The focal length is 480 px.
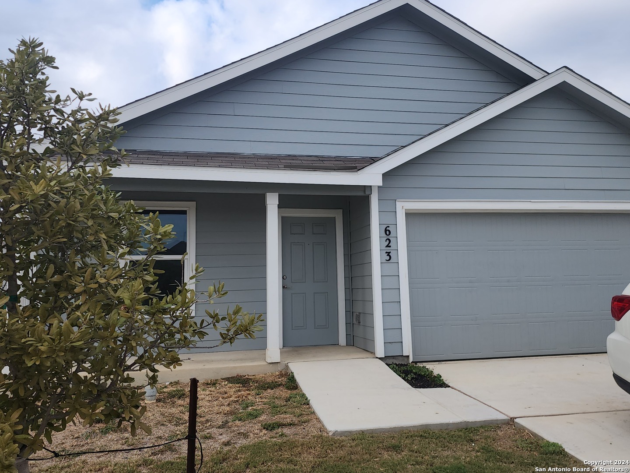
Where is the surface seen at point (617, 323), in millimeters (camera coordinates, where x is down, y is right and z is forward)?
(707, 2459, 3914)

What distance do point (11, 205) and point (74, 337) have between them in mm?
737

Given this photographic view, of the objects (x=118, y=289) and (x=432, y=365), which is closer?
(x=118, y=289)

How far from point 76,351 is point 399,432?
9.97 ft

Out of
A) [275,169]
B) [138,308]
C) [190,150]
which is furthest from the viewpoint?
[190,150]

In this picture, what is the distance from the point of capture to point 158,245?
2.43 m

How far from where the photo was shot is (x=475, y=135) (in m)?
7.08

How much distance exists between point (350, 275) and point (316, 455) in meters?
4.40

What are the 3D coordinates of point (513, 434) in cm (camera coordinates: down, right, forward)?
(167, 168, 406)

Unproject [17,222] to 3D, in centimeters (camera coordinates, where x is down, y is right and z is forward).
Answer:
(-6, -131, 212)

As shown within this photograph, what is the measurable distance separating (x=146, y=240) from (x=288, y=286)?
5.33 metres

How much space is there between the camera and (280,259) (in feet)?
25.1

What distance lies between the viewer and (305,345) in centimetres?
770

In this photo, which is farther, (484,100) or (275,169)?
(484,100)

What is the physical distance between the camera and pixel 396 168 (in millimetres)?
6941

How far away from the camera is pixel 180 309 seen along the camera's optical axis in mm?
2242

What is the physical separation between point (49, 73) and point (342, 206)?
582cm

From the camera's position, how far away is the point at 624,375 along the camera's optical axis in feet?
12.3

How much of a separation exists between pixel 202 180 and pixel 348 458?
157 inches

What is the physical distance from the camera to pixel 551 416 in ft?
14.4

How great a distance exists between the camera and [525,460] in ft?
11.5

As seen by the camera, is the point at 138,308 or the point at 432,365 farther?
the point at 432,365

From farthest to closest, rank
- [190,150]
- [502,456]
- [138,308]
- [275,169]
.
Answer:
[190,150]
[275,169]
[502,456]
[138,308]
